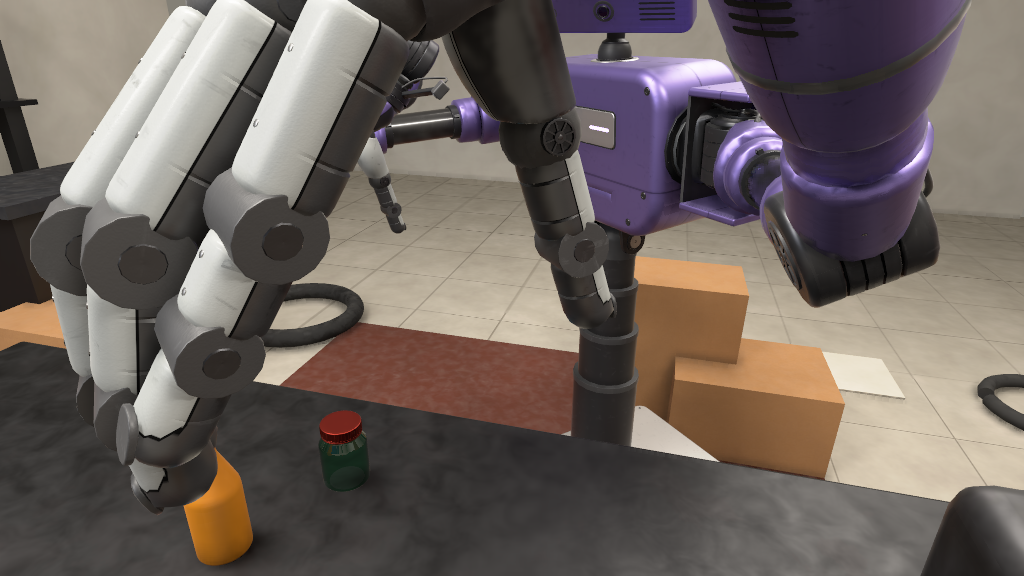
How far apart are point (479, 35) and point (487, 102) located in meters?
0.03

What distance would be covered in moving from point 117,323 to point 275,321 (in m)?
3.25

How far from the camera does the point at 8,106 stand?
8.968 ft

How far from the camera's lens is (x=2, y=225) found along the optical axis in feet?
7.37

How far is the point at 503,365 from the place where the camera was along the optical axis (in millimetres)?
2764

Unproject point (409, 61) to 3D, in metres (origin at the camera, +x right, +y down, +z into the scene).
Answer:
(-0.176, -0.388, 1.009)

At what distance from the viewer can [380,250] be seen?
4.25 meters

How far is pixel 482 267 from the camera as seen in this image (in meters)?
3.96

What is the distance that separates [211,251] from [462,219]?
4904 mm

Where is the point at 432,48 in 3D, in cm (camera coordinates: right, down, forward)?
(-13.8, -41.4, 101.8)

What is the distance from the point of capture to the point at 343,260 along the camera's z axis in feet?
13.30

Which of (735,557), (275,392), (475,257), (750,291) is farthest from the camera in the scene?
(475,257)

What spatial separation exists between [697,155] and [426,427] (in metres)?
0.67

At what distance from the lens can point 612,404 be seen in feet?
4.95

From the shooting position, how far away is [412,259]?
408.9cm

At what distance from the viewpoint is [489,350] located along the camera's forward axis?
2.90 metres

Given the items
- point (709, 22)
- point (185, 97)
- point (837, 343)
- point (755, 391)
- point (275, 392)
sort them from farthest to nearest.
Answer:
point (709, 22), point (837, 343), point (755, 391), point (275, 392), point (185, 97)

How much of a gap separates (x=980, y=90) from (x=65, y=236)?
6.49 meters

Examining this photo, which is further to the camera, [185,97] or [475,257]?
[475,257]

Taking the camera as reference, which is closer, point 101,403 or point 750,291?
point 101,403

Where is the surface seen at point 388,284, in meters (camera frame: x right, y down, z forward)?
(-0.771, -0.022, 3.672)

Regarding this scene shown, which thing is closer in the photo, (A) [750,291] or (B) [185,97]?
(B) [185,97]

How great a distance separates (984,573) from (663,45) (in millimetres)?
5684
